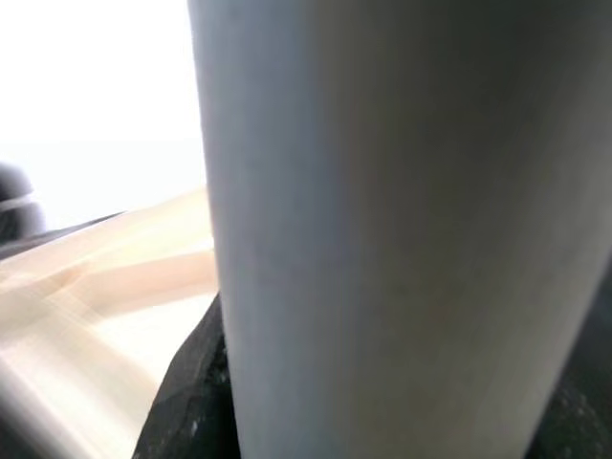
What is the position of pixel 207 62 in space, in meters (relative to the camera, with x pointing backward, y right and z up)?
(-0.046, -0.012, 0.019)

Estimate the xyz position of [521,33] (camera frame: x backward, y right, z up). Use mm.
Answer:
(-38, 21, 19)

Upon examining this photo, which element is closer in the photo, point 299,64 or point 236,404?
point 299,64

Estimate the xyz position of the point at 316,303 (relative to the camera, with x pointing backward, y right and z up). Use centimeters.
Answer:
(-5.2, 0.1, -1.1)

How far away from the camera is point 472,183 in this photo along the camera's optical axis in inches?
1.71

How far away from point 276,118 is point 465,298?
33mm

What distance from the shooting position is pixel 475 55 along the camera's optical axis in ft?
0.127

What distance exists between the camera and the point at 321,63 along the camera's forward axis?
41mm

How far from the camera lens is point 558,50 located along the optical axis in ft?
0.127

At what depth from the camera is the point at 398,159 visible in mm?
43

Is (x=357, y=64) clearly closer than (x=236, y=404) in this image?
Yes

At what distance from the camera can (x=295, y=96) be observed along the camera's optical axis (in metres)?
0.043

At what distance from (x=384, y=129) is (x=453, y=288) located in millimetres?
22

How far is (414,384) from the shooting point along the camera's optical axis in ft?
0.181

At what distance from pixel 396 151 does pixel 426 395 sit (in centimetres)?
3.6

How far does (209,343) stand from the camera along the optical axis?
0.216 feet

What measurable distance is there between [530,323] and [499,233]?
17 millimetres

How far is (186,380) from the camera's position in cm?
6.1

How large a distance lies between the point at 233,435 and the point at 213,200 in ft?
0.127
